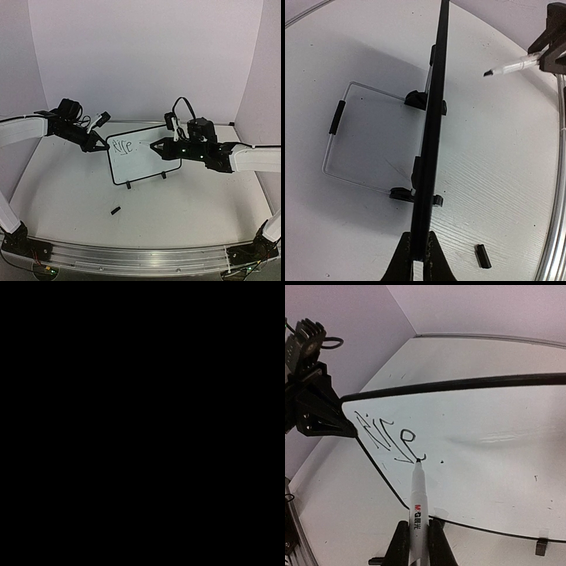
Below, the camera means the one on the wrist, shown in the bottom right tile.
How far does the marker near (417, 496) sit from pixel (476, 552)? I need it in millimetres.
About 204 millimetres
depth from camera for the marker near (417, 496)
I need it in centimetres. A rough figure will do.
About 11 centimetres
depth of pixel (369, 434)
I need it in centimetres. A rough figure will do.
About 21 centimetres
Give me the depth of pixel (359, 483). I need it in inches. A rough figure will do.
About 16 inches
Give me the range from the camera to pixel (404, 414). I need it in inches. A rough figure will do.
About 7 inches
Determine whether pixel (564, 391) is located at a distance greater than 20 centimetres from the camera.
Nope
